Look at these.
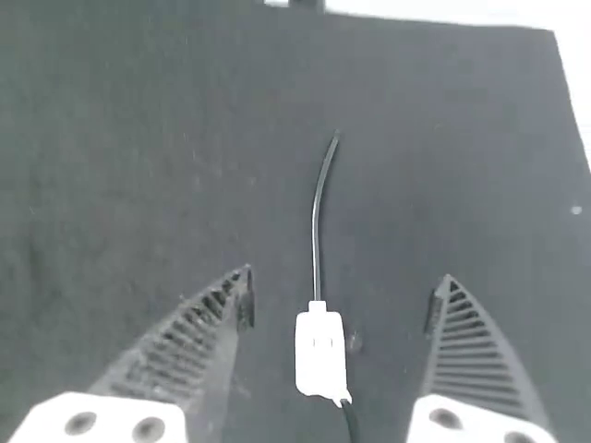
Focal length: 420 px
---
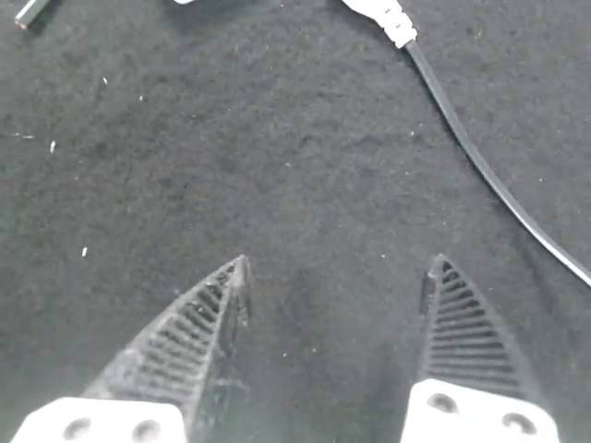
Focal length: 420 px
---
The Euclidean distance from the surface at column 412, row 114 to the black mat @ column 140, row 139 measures 11 cm.
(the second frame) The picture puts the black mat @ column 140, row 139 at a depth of 15 cm.
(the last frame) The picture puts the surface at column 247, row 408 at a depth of 15 cm.
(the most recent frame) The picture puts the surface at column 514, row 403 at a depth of 8 cm.
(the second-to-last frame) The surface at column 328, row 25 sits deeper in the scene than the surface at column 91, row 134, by 8 cm.
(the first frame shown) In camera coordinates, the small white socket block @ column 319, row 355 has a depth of 27 cm.
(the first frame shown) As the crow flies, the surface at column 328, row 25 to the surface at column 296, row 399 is 30 cm.
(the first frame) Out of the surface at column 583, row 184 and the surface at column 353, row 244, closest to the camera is the surface at column 353, row 244.
